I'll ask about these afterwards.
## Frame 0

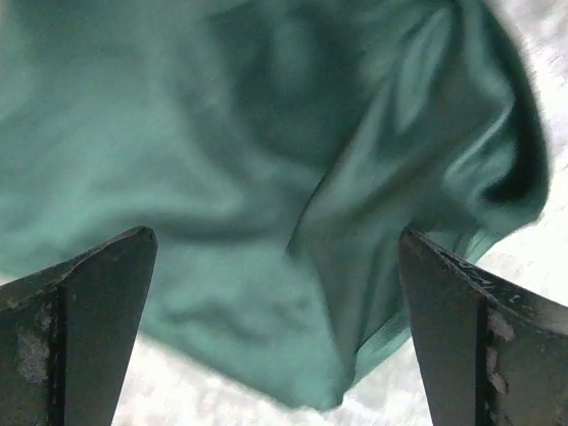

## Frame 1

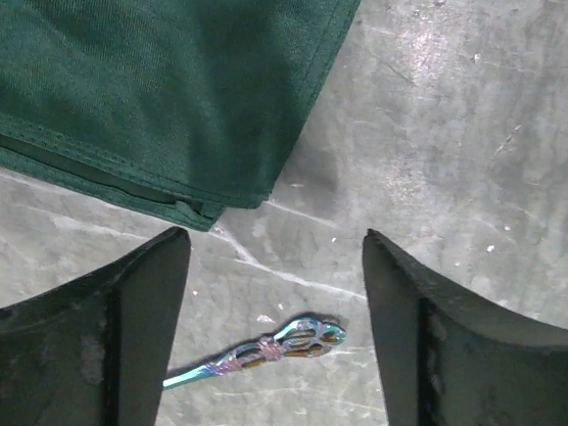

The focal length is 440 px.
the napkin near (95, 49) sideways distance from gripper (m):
0.06 left
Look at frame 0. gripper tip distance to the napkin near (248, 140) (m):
0.06
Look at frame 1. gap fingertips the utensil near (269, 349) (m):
0.08
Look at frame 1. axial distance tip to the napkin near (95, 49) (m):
0.04
